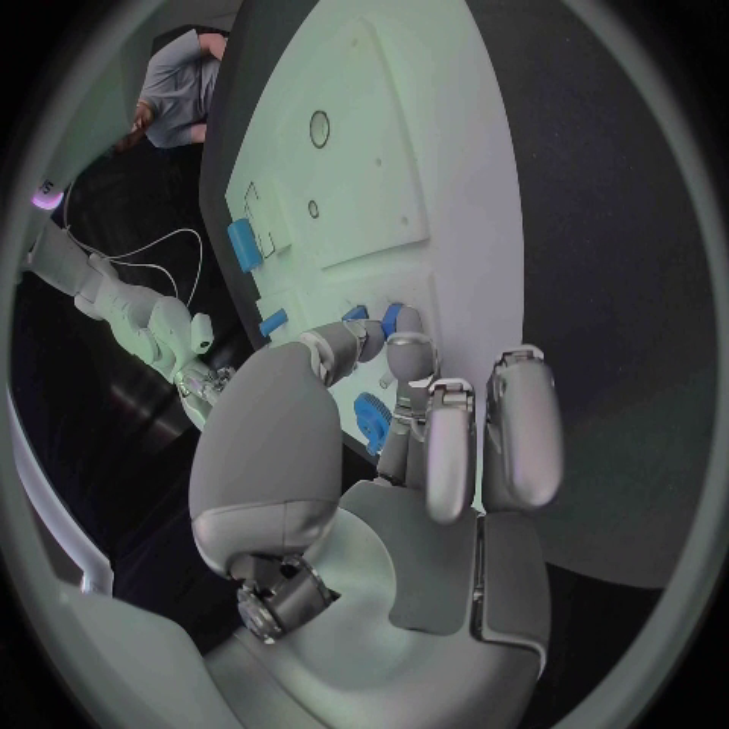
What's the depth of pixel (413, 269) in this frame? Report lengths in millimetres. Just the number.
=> 117
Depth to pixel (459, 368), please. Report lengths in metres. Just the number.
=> 0.133
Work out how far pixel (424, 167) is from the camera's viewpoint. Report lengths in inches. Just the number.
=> 3.4
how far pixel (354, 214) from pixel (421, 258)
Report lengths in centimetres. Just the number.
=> 5.0
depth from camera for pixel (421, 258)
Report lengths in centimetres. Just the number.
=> 11.5
